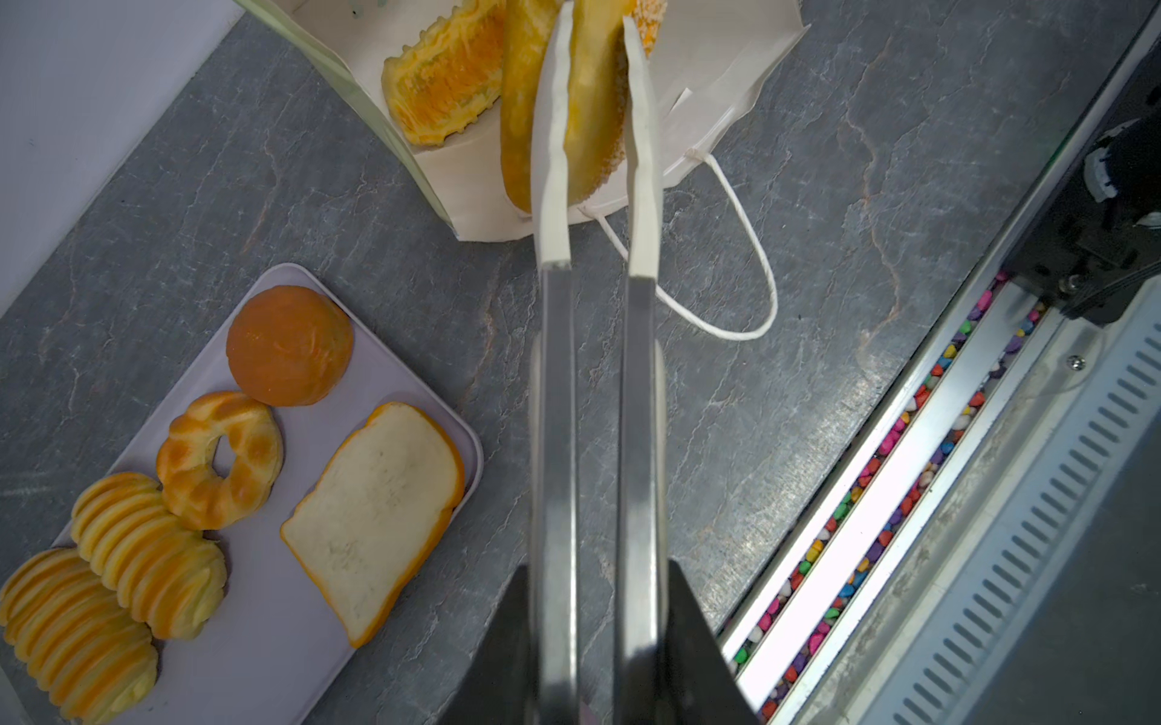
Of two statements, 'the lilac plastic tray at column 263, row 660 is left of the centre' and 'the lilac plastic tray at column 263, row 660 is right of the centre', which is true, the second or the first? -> The first
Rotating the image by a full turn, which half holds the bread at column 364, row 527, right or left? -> Left
